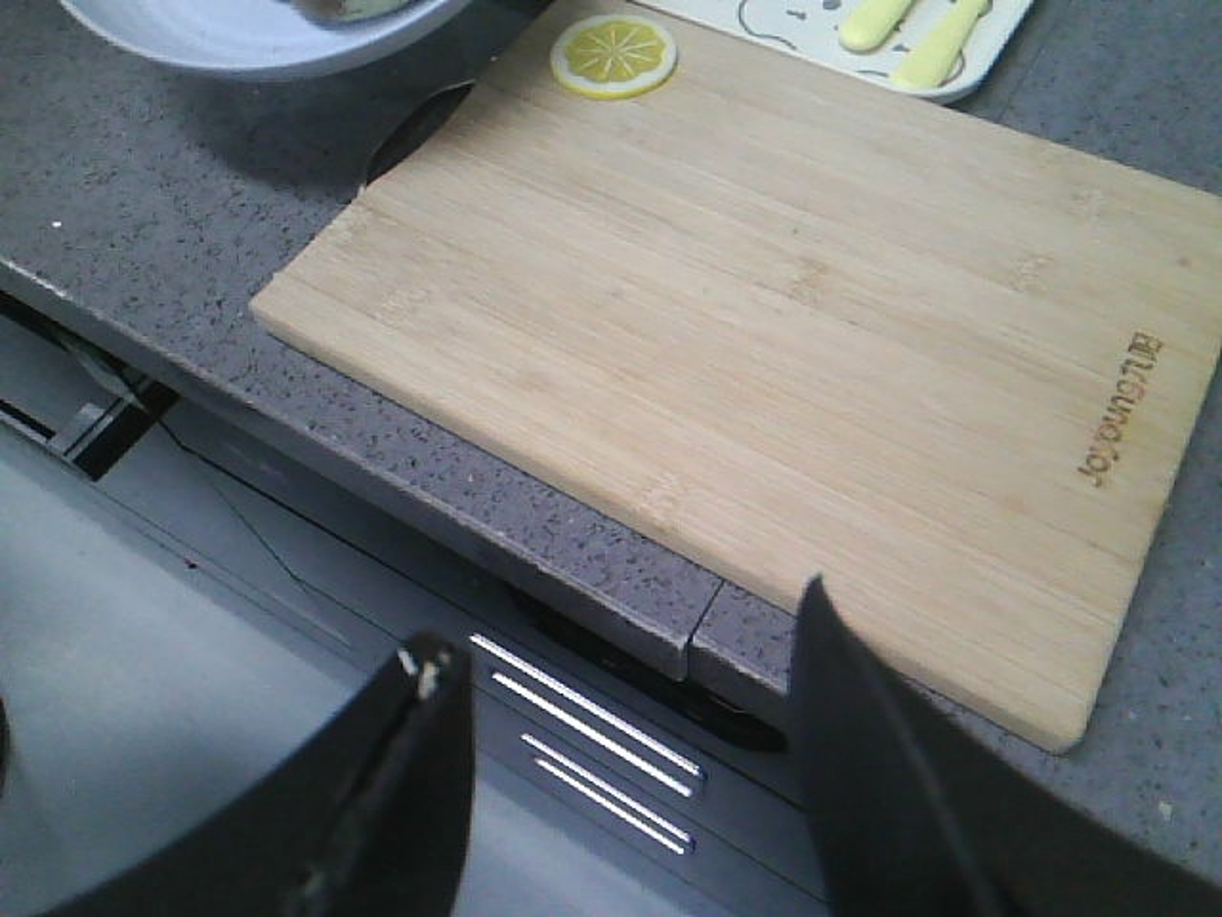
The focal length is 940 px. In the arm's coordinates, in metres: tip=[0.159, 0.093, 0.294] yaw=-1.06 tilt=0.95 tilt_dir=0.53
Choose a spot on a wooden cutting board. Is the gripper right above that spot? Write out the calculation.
Wooden cutting board: pixel (812, 319)
Spot straight below the gripper: (656, 902)
Offset right in the picture ~ 0.067 m
Offset up in the picture ~ 0.196 m
Picture right, in the arm's axes = (cos(yaw), sin(yaw)) = (cos(-1.06), sin(-1.06)) = (0.489, -0.872)
Picture up, in the arm's axes = (-sin(yaw), cos(yaw)) = (0.872, 0.489)
Move = offset right * picture right + offset up * picture up = 0.067 * (0.489, -0.872) + 0.196 * (0.872, 0.489) = (0.204, 0.037) m
Target = tip + move = (0.159, 0.093) + (0.204, 0.037) = (0.363, 0.130) m
Length of the move = sqrt(0.204**2 + 0.037**2) = 0.207 m
Lined up (within 0.02 m)? 0.207 >= 0.02, so no
